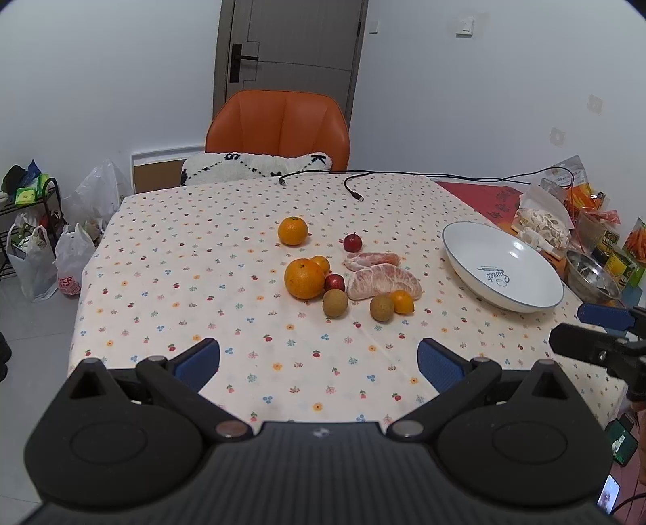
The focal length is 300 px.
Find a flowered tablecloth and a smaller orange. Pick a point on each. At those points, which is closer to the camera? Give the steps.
Flowered tablecloth: at (182, 263), depth ≈ 33.6 cm
Smaller orange: at (293, 230), depth ≈ 38.0 cm
Depths: 33.6 < 38.0
Answer: flowered tablecloth
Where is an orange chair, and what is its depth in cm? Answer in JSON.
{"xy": [279, 125], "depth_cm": 94.8}
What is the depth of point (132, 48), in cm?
101.2
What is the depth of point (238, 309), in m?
0.292
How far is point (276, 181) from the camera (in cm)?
58.3
